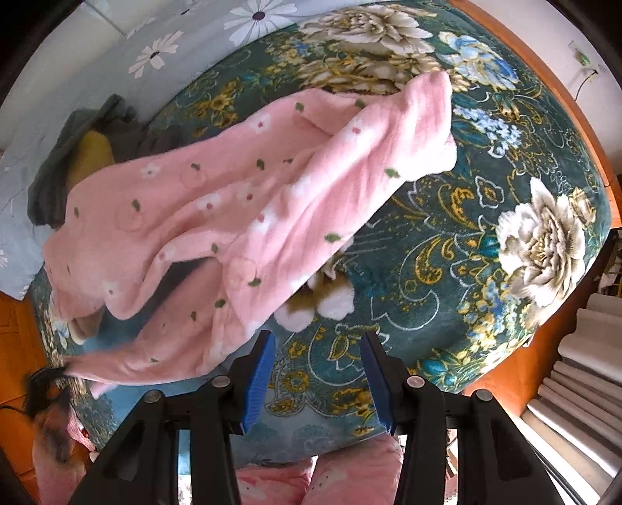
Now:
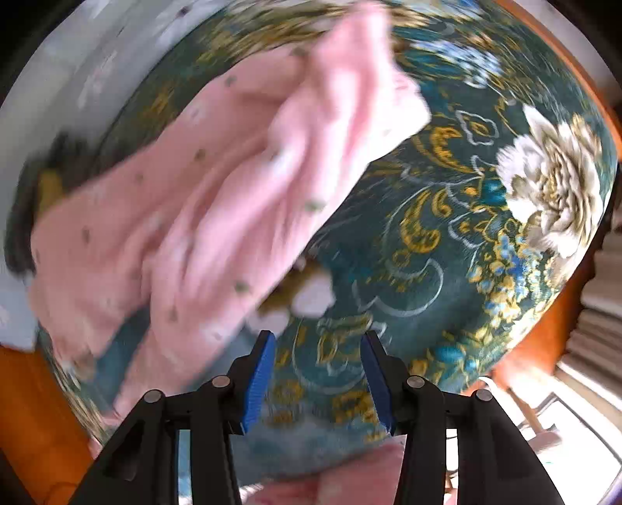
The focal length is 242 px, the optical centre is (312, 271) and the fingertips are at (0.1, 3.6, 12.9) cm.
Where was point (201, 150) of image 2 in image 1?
[261, 159]
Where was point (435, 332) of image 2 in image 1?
[425, 347]
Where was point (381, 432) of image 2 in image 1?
[368, 428]
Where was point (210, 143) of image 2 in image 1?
[270, 156]
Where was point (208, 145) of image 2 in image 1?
[268, 156]
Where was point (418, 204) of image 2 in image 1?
[430, 247]
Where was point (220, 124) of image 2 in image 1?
[282, 141]
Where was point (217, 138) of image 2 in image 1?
[278, 153]
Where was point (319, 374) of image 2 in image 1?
[328, 369]
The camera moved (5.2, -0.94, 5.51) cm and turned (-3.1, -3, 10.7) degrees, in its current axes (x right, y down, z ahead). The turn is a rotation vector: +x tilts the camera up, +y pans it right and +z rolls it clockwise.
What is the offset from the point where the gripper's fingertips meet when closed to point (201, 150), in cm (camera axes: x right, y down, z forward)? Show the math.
Same point in image 1: (261, 159)
Lens distortion: too large to triangulate
Depth ≈ 24.8 cm
Right of the camera ≈ -13.6 cm
Down from the camera ≈ -14.9 cm
From the fingertips = (right, down, depth) − fingertips = (-13.6, -14.9, 24.8) − (0.1, 3.6, 12.9) = (-13.7, -18.5, 11.9) cm
If I closed now, would that point be between the fingertips? no
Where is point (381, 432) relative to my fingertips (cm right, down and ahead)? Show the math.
Same point in image 1: (368, 428)
Lens distortion: too large to triangulate
Depth ≈ 24.9 cm
Right of the camera ≈ 8.8 cm
Down from the camera ≈ 20.7 cm
From the fingertips = (right, down, depth) − fingertips = (8.8, 20.7, 24.9) − (0.1, 3.6, 12.9) = (8.7, 17.1, 12.0) cm
If I closed now, would that point be between the fingertips? no
